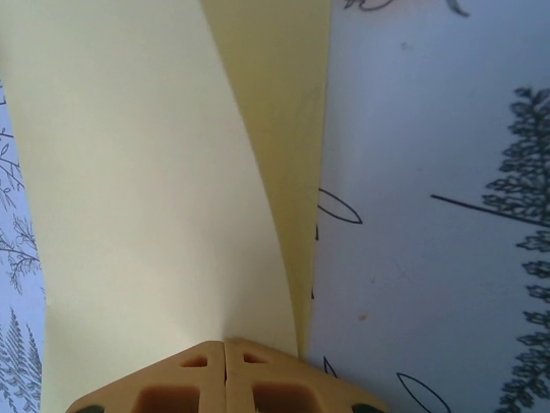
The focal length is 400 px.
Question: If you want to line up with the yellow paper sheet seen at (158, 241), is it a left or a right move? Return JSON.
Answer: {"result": "left"}

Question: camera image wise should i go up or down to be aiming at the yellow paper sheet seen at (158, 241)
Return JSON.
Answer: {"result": "up"}

